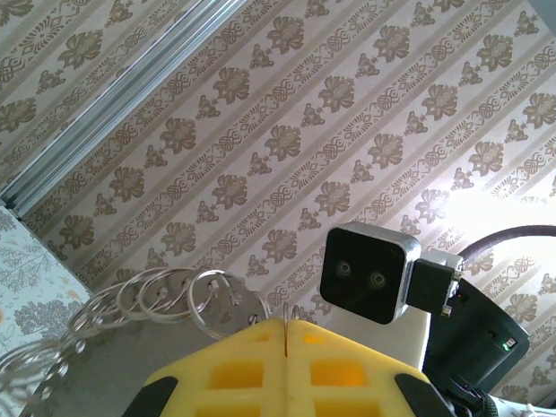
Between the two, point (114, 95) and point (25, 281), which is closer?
point (25, 281)

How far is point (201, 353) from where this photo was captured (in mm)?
72

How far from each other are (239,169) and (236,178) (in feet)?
0.060

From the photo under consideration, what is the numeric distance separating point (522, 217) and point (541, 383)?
0.350 m

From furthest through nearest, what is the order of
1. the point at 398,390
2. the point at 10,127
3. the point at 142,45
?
the point at 142,45 → the point at 10,127 → the point at 398,390

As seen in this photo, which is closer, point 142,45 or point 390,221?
point 142,45

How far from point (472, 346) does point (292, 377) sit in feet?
0.629

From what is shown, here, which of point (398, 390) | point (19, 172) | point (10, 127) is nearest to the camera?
point (398, 390)

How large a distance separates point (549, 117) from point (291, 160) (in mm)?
497

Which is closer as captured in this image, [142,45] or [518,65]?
[142,45]

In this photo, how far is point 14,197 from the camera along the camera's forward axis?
2.074ft

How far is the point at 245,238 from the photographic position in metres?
0.673

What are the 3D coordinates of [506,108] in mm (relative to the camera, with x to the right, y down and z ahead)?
(432, -188, 653)

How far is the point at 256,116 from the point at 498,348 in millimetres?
538

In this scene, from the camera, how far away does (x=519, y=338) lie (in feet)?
0.699

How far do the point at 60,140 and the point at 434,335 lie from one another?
2.177ft

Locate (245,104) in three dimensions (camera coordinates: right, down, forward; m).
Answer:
(-0.061, -0.193, 0.647)

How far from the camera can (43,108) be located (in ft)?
1.711

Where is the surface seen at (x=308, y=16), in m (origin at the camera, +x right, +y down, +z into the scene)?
(0.055, -0.349, 0.632)

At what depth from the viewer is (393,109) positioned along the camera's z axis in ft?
2.136

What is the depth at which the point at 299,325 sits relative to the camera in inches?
3.33

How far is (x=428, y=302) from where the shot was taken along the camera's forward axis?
15.7cm

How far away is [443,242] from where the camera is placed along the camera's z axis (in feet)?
2.224
